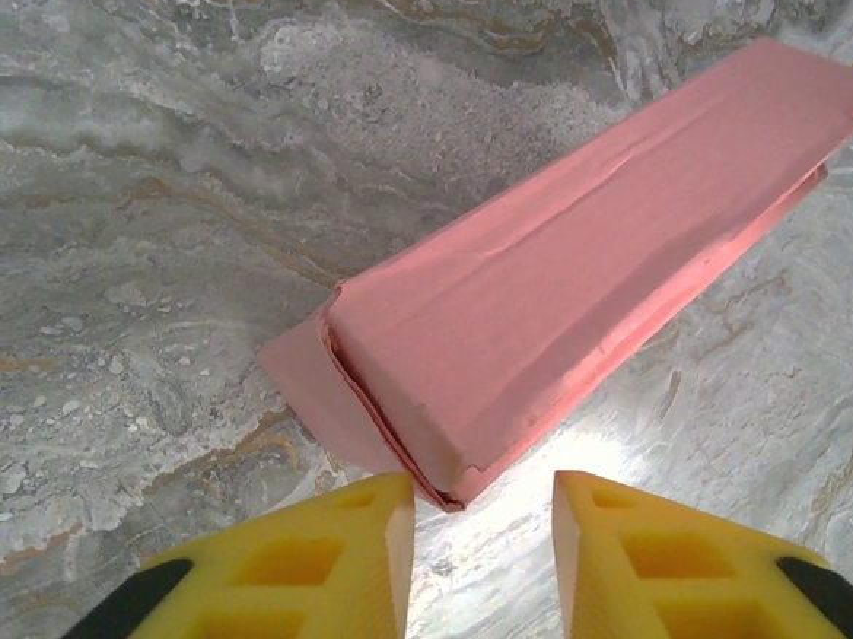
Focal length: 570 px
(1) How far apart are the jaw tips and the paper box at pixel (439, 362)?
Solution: My estimate: 24 millimeters.
